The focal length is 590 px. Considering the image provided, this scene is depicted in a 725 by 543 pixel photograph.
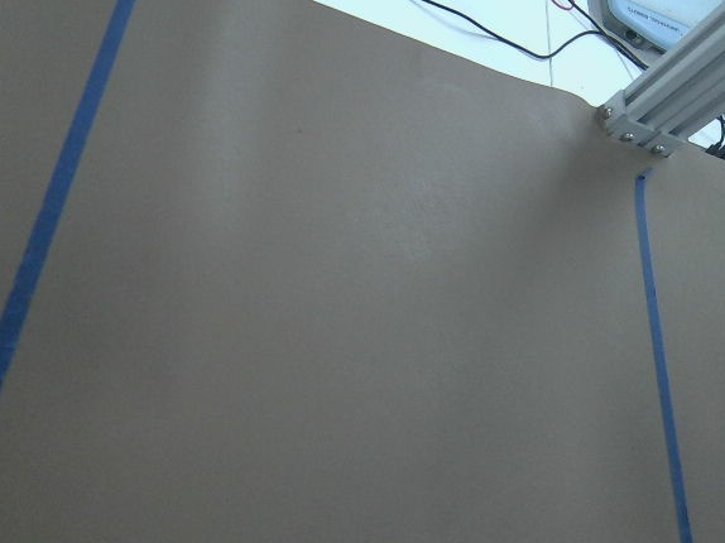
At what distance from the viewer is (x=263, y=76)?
38.6 cm

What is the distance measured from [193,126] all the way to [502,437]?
0.26m

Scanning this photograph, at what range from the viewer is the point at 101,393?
10.89 inches

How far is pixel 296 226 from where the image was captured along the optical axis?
0.35 metres

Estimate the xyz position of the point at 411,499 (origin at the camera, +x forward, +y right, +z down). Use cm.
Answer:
(30.9, 2.6, 12.1)

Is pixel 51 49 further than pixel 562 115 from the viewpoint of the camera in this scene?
No

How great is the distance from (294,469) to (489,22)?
560 mm

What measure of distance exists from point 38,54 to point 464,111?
280 millimetres

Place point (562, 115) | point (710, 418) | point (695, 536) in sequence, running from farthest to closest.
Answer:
point (562, 115) → point (710, 418) → point (695, 536)

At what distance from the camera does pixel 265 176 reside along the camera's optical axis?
0.36 metres

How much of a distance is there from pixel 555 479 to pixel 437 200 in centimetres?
19.0

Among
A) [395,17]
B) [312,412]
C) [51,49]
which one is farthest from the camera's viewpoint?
[395,17]

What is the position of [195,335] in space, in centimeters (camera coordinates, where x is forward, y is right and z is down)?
(30.3, -8.6, 3.3)

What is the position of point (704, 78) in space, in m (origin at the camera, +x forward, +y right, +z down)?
(0.422, 0.245, -0.138)

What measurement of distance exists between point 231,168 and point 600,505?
0.30m

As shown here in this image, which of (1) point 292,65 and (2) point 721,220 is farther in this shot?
(2) point 721,220

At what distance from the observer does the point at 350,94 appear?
407 millimetres

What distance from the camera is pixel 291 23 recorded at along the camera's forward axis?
0.41m

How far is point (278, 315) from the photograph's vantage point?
12.76 inches

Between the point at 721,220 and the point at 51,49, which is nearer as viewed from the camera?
the point at 51,49

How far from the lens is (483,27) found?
658mm

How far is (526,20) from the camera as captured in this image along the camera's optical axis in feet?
2.27

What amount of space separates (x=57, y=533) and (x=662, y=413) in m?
0.36
